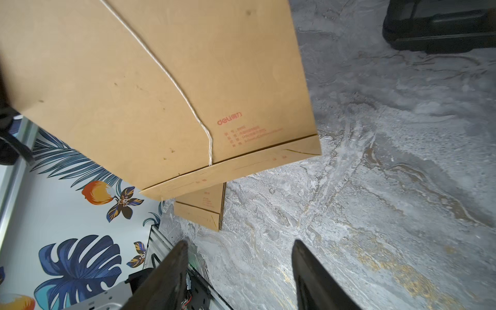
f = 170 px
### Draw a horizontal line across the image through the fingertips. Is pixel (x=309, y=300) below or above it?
Below.

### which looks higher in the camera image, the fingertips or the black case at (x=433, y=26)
The black case at (x=433, y=26).

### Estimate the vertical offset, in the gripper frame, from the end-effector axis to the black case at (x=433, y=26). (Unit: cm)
11.9 centimeters up.

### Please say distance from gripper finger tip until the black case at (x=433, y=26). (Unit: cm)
31.2 centimeters.

